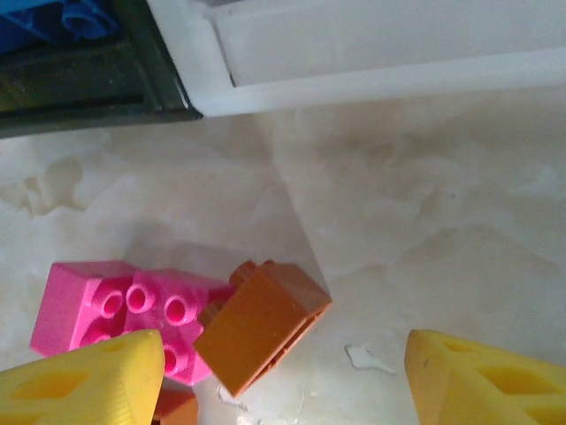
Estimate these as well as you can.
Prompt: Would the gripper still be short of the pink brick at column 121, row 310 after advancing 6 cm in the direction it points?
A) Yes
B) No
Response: B) No

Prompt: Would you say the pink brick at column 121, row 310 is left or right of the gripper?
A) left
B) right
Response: A) left

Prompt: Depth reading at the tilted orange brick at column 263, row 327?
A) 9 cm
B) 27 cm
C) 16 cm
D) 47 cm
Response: A) 9 cm

